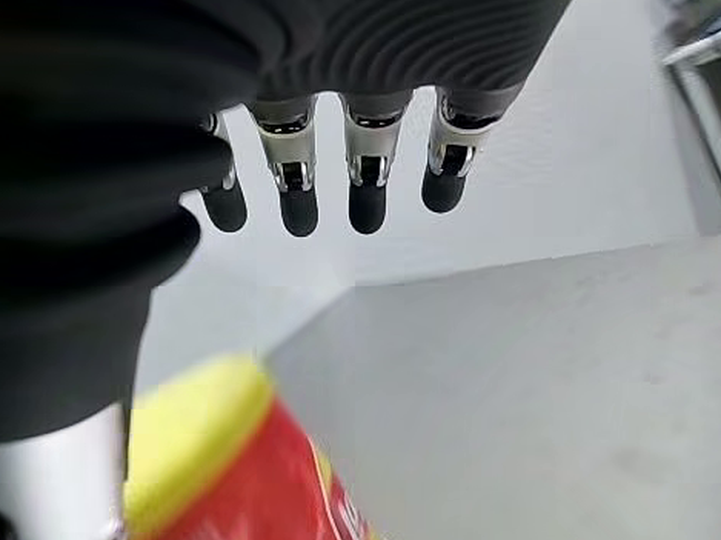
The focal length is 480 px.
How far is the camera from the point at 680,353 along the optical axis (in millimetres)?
367

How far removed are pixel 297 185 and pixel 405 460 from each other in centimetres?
32.0

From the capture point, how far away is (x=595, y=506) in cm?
28.9

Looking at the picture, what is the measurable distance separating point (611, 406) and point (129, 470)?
331 millimetres

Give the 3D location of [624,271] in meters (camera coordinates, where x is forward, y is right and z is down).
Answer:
(0.504, 0.264, 0.002)

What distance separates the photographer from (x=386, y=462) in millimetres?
423

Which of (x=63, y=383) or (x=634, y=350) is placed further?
(x=634, y=350)

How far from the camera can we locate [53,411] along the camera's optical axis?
0.061 metres

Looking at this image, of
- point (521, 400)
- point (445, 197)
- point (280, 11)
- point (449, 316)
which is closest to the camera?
point (280, 11)

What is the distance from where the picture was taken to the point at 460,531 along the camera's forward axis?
0.321 metres

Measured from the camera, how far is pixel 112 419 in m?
0.071

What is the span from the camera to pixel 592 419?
0.351m

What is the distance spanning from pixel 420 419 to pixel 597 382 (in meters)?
0.154

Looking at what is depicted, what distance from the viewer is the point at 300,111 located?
126 mm

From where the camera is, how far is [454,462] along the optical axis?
0.382m

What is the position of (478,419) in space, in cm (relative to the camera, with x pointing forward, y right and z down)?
(41.3, 10.0, 12.7)

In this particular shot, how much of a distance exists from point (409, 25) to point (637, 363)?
38.0 centimetres

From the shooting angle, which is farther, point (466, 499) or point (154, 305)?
point (154, 305)

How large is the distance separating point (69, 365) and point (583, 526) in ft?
1.009

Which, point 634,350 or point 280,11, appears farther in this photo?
point 634,350

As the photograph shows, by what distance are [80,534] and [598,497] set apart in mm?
303

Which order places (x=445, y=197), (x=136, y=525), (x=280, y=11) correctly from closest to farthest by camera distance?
1. (x=280, y=11)
2. (x=136, y=525)
3. (x=445, y=197)

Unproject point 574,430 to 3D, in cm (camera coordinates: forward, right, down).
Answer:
(35.0, 15.0, 11.4)
